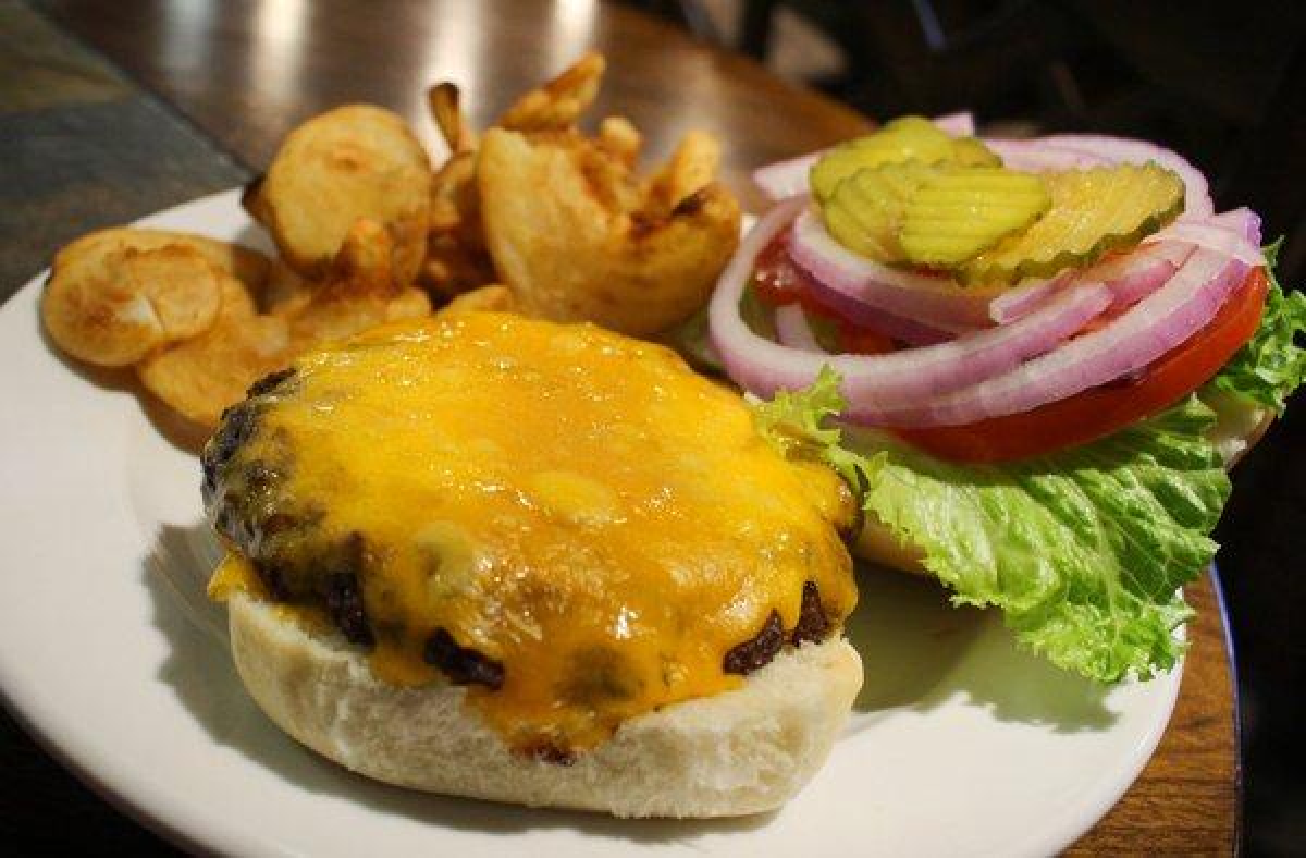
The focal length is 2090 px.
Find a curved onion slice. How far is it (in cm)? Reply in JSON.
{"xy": [1087, 353], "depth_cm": 39.3}
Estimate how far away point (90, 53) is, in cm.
57.2
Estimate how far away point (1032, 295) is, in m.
0.398
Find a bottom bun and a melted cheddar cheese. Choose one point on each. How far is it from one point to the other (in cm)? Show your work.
Bottom bun: at (604, 778), depth: about 33.0 cm
Melted cheddar cheese: at (553, 515), depth: about 33.6 cm
Difference in the image plane: about 4.2 cm
Depth difference = 33.6 - 33.0 = 0.6 cm
Distance = sqrt(difference in the image plane^2 + depth difference^2) = sqrt(4.2^2 + 0.6^2) = 4.2 cm
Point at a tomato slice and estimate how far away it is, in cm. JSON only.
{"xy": [1111, 395], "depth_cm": 39.8}
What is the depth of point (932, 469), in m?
0.403
